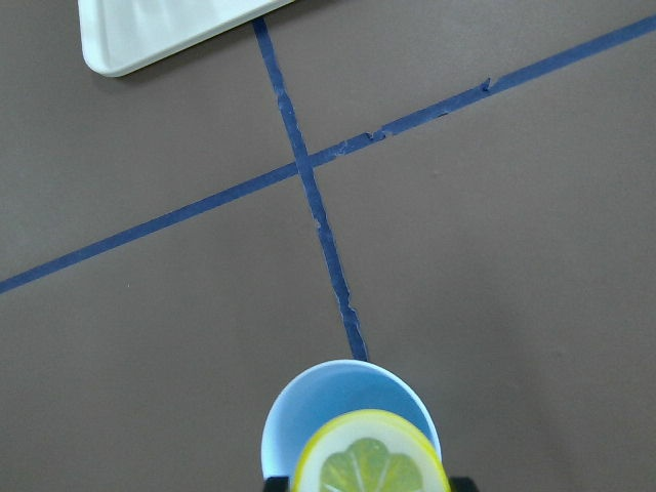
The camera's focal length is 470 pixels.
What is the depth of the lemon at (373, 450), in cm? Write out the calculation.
Physical span: about 3.8 cm
Edge pixels: (303, 450), (435, 450)
Span in the image = 435 - 303 = 132 px
Depth = focal length * physical span / span in the image = 470 * 3.8 / 132 = 13.5 cm
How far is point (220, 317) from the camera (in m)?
0.322
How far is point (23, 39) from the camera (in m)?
0.437
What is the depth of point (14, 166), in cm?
40.4
